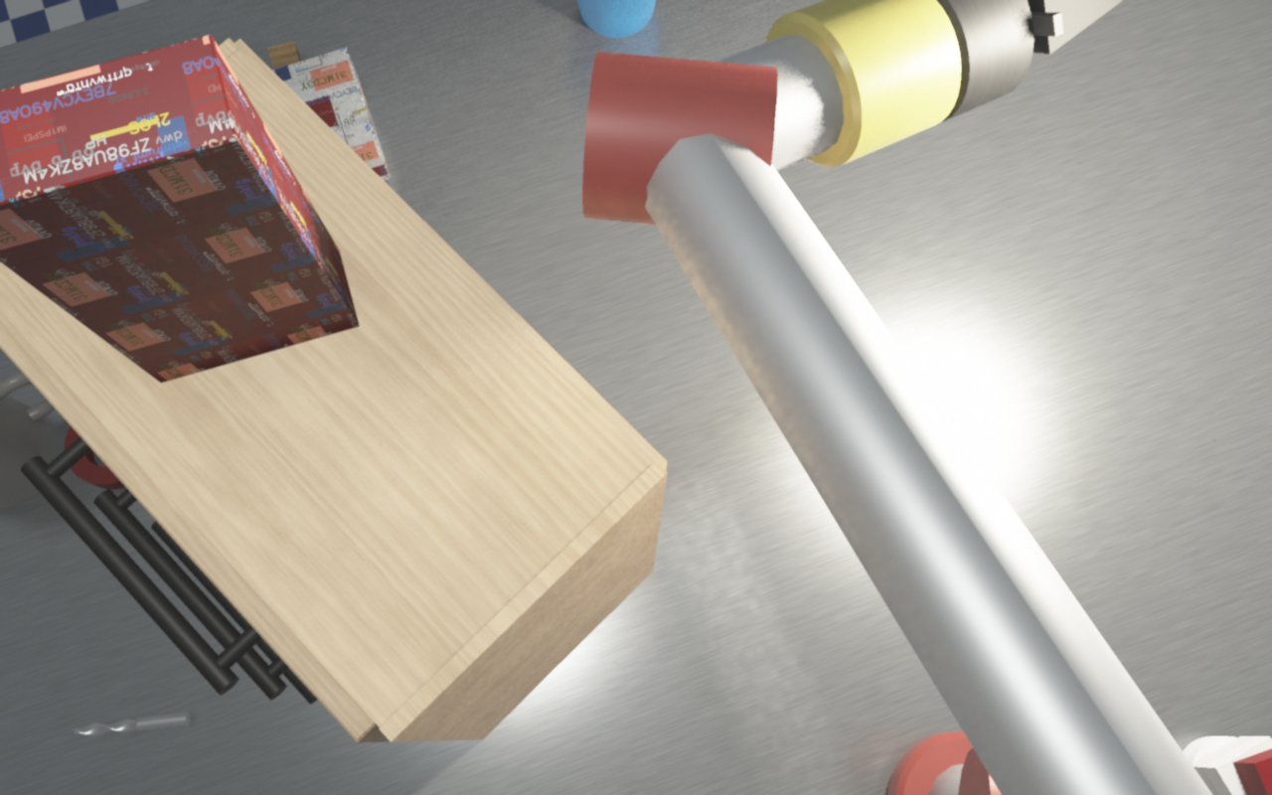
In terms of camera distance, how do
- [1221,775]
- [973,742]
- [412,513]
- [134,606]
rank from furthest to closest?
1. [134,606]
2. [1221,775]
3. [412,513]
4. [973,742]

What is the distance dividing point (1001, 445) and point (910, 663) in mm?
168

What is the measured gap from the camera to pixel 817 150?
0.596 metres

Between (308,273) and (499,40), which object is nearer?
(308,273)

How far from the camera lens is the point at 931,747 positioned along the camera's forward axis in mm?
851

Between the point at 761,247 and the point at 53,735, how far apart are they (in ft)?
2.107

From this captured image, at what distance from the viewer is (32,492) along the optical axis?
0.923 meters

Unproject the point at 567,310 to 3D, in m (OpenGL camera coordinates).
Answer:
(-0.049, 0.063, -0.959)

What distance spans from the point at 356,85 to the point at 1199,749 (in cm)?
73.7

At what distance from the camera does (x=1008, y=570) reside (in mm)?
428

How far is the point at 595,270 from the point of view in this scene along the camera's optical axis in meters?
0.967

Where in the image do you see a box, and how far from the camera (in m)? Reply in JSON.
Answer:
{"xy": [165, 213], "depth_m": 0.433}

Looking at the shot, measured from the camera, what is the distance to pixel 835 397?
0.473 meters

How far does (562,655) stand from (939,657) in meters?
0.465

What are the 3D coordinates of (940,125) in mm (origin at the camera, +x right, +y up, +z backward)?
(230, 205, -997)

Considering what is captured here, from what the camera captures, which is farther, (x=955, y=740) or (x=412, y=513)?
(x=955, y=740)

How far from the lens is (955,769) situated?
0.827 meters

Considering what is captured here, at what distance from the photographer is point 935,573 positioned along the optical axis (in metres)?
0.434
